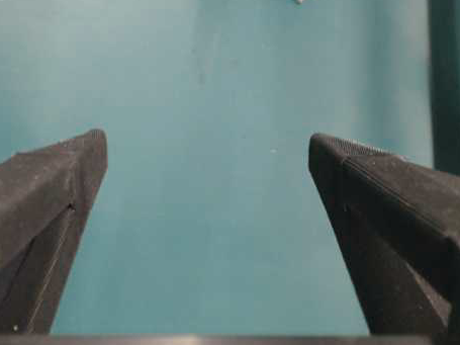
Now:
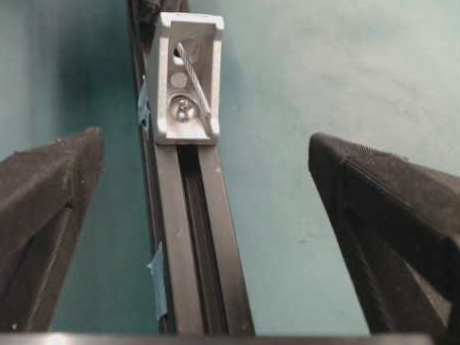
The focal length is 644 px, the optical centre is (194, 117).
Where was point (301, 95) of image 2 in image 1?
out of view
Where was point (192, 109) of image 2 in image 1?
out of view
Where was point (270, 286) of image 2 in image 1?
out of view
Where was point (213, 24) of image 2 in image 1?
out of view
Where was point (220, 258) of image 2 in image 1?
out of view
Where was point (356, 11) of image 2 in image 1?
out of view
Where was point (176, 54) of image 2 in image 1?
out of view
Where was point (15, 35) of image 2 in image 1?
out of view
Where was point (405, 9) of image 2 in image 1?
out of view
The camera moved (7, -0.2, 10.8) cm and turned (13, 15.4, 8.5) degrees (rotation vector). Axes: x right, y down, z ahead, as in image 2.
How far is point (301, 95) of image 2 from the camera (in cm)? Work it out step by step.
In image 1: out of view, so can't triangulate
Depth ≈ 27.0 cm
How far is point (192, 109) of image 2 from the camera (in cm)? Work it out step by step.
In image 1: out of view, so can't triangulate
Depth ≈ 19.5 cm
